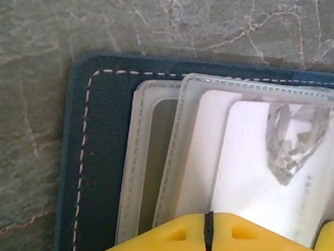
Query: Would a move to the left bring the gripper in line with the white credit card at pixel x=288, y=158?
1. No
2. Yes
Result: 1. No
